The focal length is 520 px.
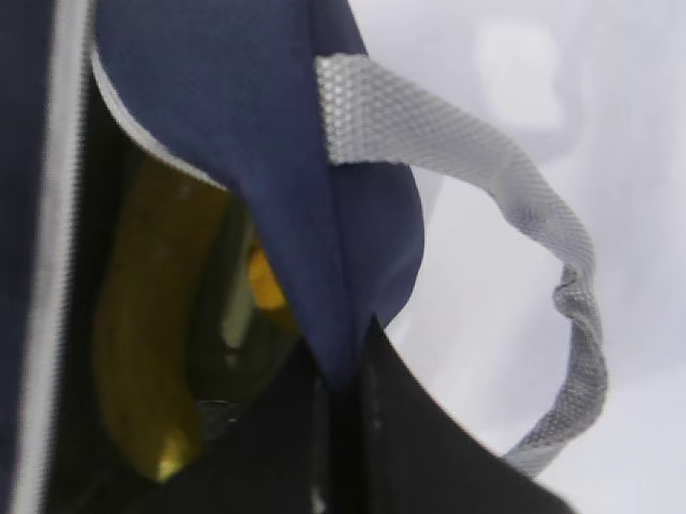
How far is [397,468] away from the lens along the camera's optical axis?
6.4cm

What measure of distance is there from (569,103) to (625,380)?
16.6cm

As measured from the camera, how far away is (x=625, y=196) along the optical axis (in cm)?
31.0

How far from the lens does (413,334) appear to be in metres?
0.324

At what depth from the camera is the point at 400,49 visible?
33.2 centimetres

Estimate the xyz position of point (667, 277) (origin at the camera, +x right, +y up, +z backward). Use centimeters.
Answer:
(18.5, -2.3, -30.5)

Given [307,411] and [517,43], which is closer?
[307,411]

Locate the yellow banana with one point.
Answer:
(140, 322)

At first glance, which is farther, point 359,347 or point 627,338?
point 627,338

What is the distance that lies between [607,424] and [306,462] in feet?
0.977

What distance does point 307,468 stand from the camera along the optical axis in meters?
0.064

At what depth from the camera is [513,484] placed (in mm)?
61

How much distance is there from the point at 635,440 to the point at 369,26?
0.963ft

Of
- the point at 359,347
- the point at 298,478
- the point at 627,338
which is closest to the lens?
the point at 298,478

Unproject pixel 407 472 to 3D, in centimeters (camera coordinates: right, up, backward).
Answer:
(0.7, -2.8, -6.3)

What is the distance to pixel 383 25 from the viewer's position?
33.4 centimetres

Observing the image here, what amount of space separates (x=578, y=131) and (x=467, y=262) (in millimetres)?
102

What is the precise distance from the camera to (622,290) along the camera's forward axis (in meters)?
0.308
